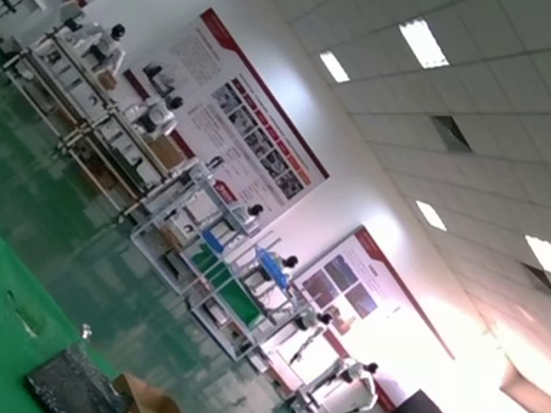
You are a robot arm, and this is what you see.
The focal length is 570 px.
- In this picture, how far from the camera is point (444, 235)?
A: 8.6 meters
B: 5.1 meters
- A
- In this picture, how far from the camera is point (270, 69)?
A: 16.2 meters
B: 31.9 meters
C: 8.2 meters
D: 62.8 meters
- C
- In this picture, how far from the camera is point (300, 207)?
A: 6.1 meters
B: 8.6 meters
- B
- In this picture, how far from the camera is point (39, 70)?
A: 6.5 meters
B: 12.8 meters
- A
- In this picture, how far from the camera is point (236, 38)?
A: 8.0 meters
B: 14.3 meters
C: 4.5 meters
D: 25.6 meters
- A
